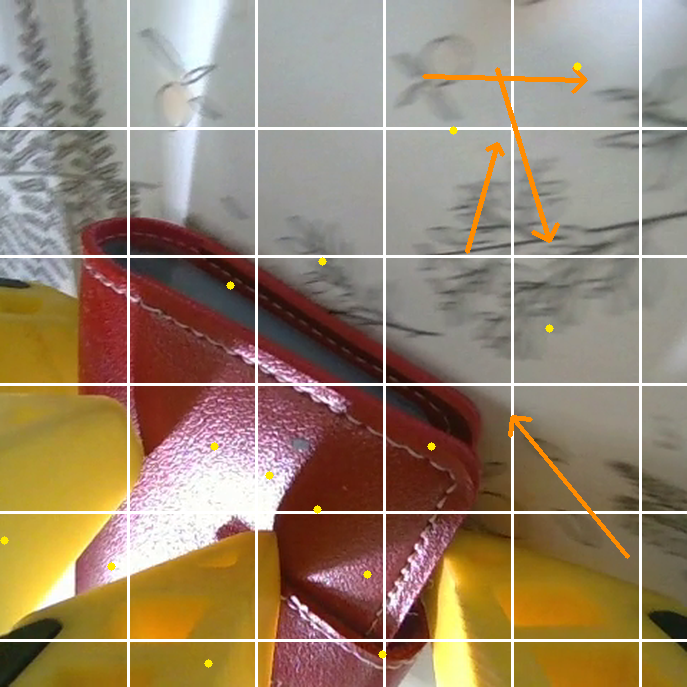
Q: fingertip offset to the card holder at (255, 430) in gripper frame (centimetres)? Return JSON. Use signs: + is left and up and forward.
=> {"left_cm": 1.4, "up_cm": 2.5, "forward_cm": 0.0}
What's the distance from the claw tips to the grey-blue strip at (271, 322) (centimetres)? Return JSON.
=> {"result_cm": 4.1}
